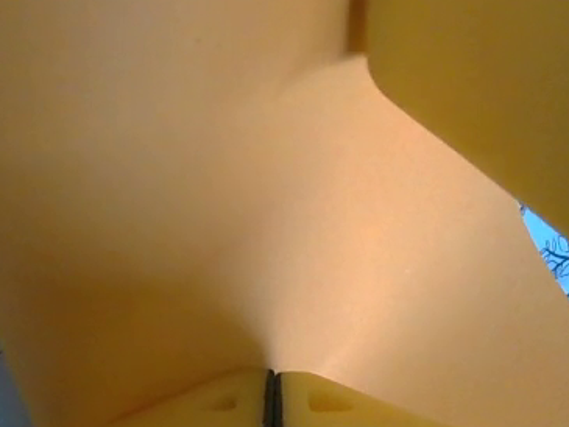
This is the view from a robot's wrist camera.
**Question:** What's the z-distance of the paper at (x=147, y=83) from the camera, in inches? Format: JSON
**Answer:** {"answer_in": 2.9}

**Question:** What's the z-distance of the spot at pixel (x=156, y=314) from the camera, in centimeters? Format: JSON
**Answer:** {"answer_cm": 8.2}

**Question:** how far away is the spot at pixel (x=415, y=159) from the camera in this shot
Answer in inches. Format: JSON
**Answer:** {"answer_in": 4.2}

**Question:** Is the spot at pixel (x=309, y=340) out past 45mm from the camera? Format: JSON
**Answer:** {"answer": true}

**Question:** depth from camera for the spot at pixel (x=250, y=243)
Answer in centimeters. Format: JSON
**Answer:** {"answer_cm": 8.9}

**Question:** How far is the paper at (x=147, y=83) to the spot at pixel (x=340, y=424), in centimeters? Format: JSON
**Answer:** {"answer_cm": 4.7}

